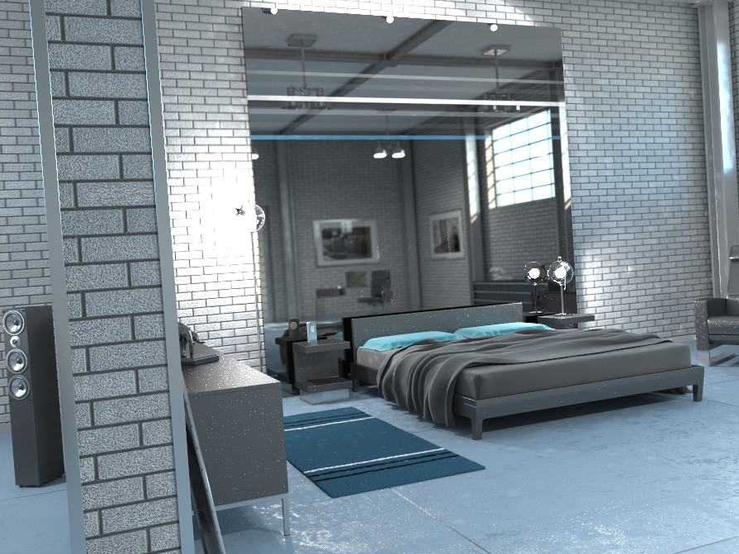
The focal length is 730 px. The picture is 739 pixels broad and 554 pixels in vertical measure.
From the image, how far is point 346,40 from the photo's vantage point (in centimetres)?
683

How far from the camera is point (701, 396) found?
5.37 m

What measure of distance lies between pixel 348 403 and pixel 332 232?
1606 millimetres

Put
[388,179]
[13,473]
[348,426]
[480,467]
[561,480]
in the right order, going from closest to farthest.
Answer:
[561,480], [480,467], [13,473], [348,426], [388,179]

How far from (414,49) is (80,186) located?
567 centimetres

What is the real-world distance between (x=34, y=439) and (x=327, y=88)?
4.01m

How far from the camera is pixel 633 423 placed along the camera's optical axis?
485 centimetres

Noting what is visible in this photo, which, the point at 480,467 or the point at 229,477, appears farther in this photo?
the point at 480,467

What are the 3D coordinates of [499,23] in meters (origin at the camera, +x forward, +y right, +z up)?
(7.63, 1.35, 2.63)

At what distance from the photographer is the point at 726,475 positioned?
3.67m

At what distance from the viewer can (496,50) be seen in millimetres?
7440

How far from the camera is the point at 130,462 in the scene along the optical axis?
1.95m

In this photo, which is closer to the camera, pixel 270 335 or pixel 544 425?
pixel 544 425

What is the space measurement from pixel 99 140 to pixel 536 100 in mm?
6367

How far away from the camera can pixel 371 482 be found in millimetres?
3892

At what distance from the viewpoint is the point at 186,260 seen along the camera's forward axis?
642cm

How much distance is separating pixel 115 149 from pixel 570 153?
265 inches

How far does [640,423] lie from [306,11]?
4.52m

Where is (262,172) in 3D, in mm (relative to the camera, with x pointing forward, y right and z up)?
(6524, -957, 935)

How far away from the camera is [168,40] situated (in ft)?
20.9

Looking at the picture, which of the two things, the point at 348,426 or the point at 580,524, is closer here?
the point at 580,524

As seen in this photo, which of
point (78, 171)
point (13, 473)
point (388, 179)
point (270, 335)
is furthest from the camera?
point (388, 179)

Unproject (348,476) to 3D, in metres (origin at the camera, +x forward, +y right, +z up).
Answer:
(4.02, -0.11, -1.10)
